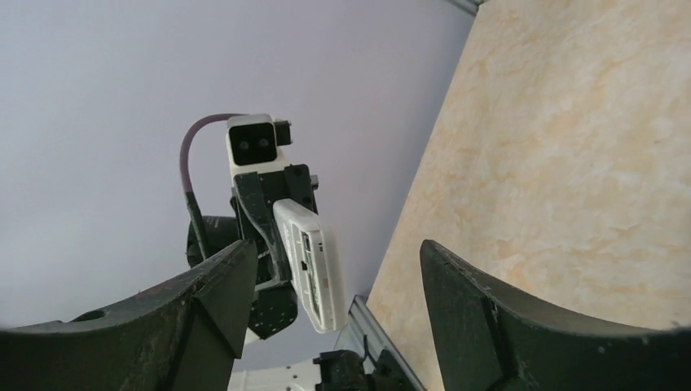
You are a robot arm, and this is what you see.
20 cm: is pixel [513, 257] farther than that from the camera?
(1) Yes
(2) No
(1) Yes
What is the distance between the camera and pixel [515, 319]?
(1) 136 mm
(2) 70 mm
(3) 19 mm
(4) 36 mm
(2) 70 mm
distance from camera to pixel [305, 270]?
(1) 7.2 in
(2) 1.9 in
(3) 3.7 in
(1) 7.2 in
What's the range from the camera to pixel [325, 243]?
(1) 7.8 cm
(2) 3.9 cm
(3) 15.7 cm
(3) 15.7 cm
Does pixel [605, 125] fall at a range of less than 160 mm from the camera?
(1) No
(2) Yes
(1) No
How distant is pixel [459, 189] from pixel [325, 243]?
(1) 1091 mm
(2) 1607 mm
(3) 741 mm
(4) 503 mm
(4) 503 mm
